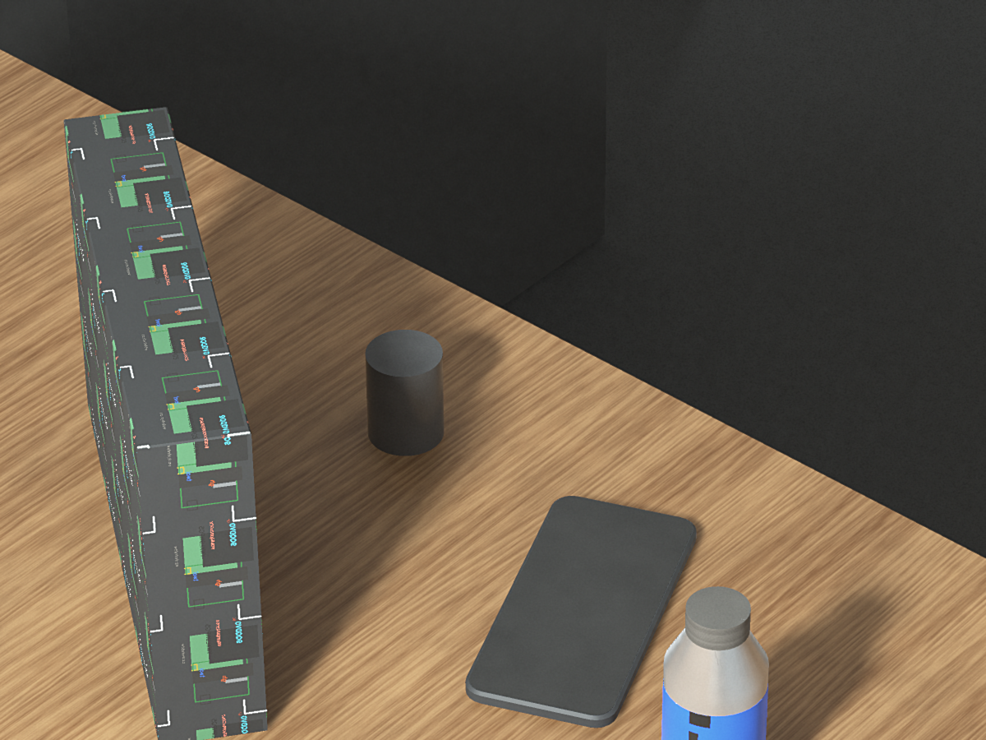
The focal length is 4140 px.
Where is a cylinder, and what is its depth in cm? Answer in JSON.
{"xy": [404, 392], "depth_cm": 214.3}
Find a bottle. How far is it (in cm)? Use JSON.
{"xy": [716, 672], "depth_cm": 190.3}
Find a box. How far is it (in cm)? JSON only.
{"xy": [168, 427], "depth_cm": 189.3}
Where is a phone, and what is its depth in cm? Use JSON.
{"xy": [582, 612], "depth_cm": 205.8}
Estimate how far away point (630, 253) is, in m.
3.881
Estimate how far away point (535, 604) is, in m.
2.063
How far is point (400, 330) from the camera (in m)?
2.168
